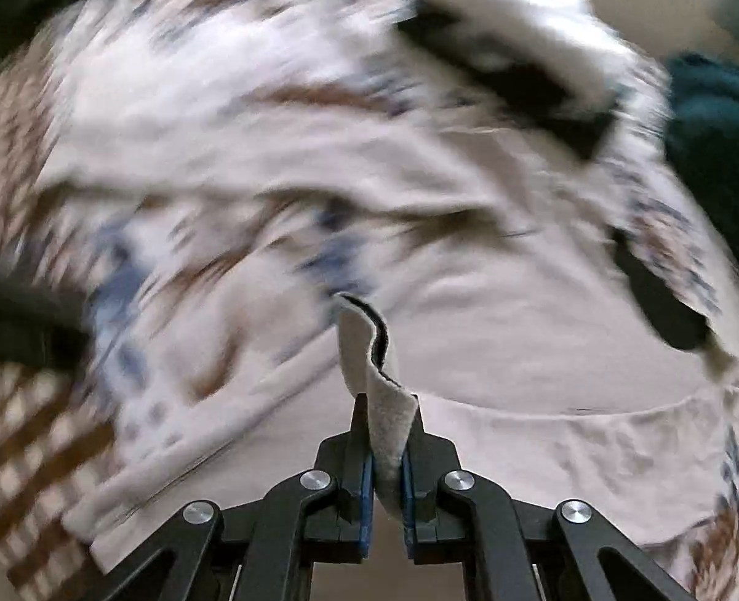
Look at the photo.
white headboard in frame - false
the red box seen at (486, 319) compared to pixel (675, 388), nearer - not visible
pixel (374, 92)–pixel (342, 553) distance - 310 mm
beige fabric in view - true
